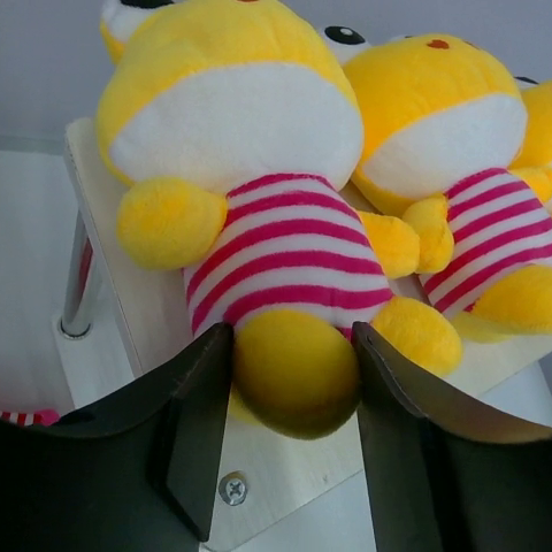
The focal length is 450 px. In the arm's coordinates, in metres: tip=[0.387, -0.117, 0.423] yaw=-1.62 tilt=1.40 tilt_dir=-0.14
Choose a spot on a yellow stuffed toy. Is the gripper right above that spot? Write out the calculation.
Yellow stuffed toy: at (229, 127)
Spot straight below the gripper: (290, 334)
Error right in the picture ≈ -0.032 m
Error up in the picture ≈ 0.063 m
Picture right, in the arm's axes = (cos(yaw), sin(yaw)) = (cos(-1.62), sin(-1.62)) = (-0.049, -0.999)
Picture up, in the arm's axes = (-sin(yaw), cos(yaw)) = (0.999, -0.049)
Move = error right * picture right + error up * picture up = -0.032 * (-0.049, -0.999) + 0.063 * (0.999, -0.049) = (0.065, 0.029) m
Target = tip + move = (0.387, -0.117) + (0.065, 0.029) = (0.452, -0.088) m
Length of the move = sqrt(0.065^2 + 0.029^2) = 0.071 m
Lined up (within 0.02 m)? 0.071 >= 0.02, so no
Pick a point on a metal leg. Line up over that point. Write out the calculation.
Metal leg: at (83, 281)
Spot straight below the gripper: (290, 334)
Error right in the picture ≈ -0.069 m
Error up in the picture ≈ 0.100 m
Picture right, in the arm's axes = (cos(yaw), sin(yaw)) = (cos(-1.62), sin(-1.62)) = (-0.049, -0.999)
Picture up, in the arm's axes = (-sin(yaw), cos(yaw)) = (0.999, -0.049)
Move = error right * picture right + error up * picture up = -0.069 * (-0.049, -0.999) + 0.100 * (0.999, -0.049) = (0.103, 0.064) m
Target = tip + move = (0.387, -0.117) + (0.103, 0.064) = (0.490, -0.053) m
Length of the move = sqrt(0.103^2 + 0.064^2) = 0.121 m
Lined up already (within 0.02 m)? 0.121 >= 0.02, so no
